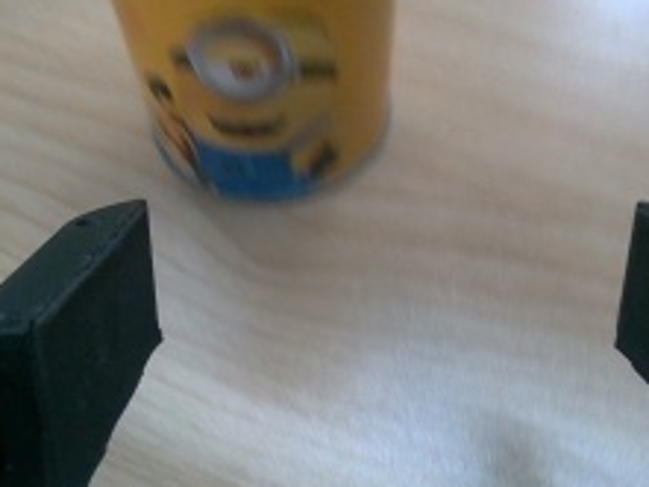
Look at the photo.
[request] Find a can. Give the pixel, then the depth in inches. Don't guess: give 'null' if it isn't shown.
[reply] 259,13, 4.7 inches
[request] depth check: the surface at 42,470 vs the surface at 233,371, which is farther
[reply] The surface at 233,371
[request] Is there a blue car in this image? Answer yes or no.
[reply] No
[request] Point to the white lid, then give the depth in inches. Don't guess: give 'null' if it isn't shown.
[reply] null
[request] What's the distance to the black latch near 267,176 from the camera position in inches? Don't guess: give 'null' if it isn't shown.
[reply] null
